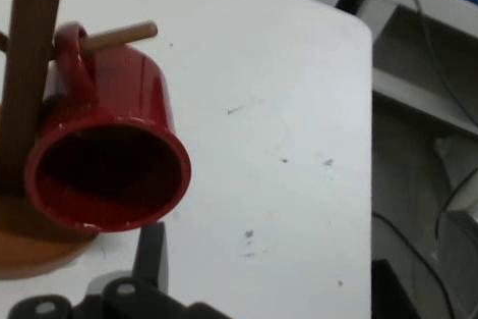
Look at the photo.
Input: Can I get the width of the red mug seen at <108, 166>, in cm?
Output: 8.8 centimetres
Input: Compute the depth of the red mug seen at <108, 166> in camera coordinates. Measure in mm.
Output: 436 millimetres
